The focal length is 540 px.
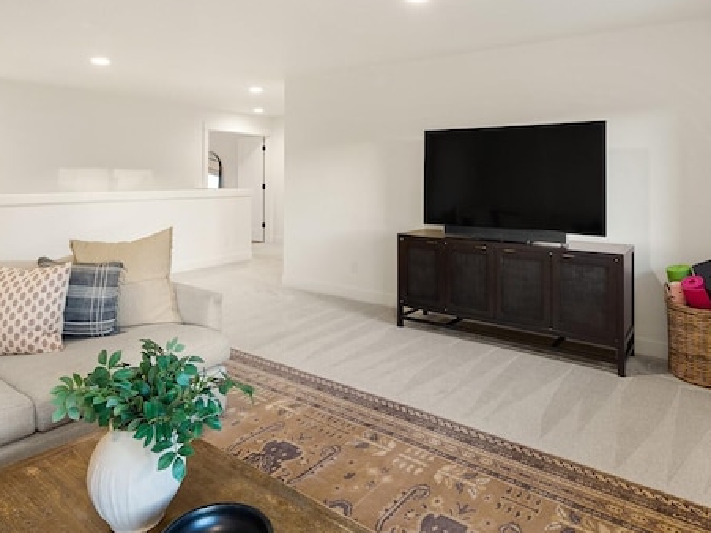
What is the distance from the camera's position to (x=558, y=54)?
409 centimetres

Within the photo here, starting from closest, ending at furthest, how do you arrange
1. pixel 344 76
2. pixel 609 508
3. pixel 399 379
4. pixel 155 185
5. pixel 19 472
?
pixel 19 472 → pixel 609 508 → pixel 399 379 → pixel 344 76 → pixel 155 185

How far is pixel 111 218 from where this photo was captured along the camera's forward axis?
246 inches

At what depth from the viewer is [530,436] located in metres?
2.65

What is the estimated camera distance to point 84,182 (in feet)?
22.8

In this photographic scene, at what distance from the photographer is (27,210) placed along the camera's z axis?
5.37m

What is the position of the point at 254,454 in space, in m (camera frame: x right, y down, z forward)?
(-0.46, 0.85, 2.43)

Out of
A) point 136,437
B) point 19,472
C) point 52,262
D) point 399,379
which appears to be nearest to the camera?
point 136,437

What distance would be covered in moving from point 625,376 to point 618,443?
3.34 ft

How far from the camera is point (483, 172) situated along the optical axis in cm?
411

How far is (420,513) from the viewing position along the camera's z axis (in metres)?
2.02

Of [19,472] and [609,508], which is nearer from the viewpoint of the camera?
[19,472]

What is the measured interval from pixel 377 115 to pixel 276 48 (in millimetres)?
1179

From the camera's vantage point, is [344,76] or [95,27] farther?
[344,76]

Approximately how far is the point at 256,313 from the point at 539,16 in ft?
11.0

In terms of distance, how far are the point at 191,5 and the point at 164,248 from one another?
1.64m

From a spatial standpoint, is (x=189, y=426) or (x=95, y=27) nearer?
(x=189, y=426)

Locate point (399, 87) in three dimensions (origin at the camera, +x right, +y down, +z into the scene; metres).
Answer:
(0.41, -1.68, 5.00)

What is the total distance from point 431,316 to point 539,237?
135 centimetres

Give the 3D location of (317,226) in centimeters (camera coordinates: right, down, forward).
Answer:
(-42, -44, 586)

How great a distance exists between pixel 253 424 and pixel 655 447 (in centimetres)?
192

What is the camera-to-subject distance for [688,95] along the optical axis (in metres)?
3.61

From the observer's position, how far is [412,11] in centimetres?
353
